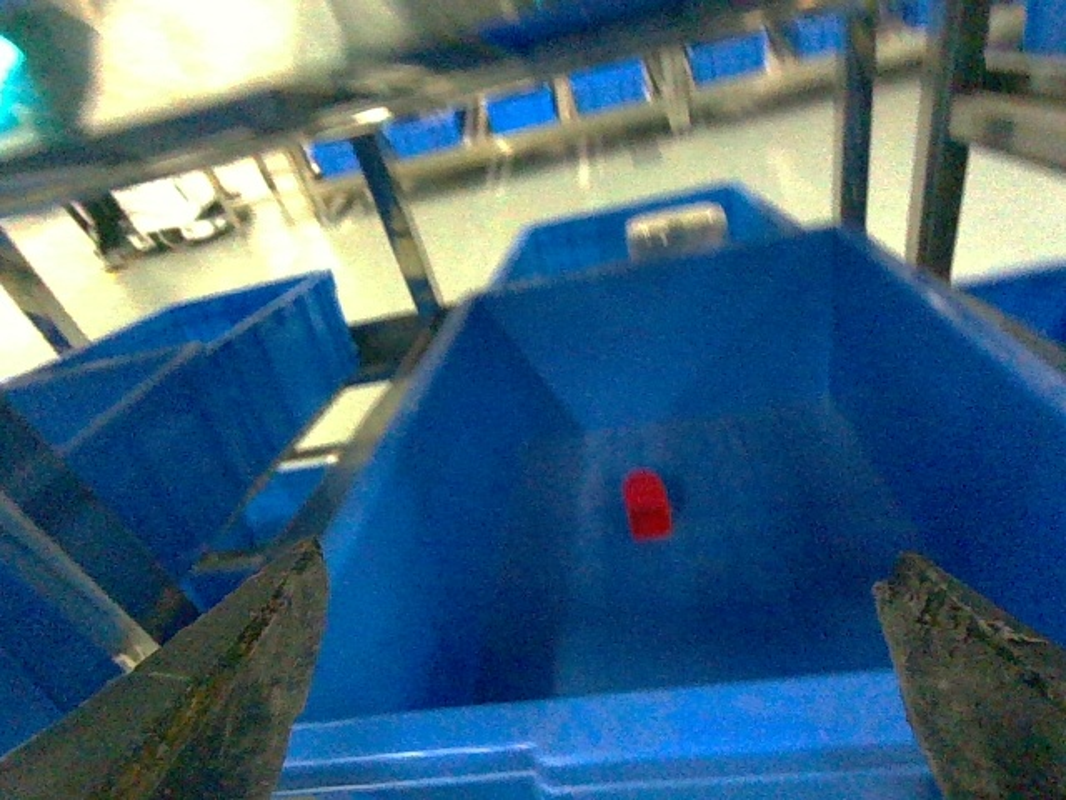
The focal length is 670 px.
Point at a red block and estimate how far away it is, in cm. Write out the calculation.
Pixel: (648, 504)
Edge pixels: (641, 468), (654, 539)
Span in pixels = sqrt((654 - 641)^2 + (539 - 468)^2) = 72 px
Real span ≈ 5.8 cm
Depth = focal length * real span / span in pixels = 670 * 5.8 / 72 = 54.0 cm
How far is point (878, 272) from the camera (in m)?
0.486
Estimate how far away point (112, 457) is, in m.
0.565
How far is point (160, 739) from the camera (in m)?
0.063
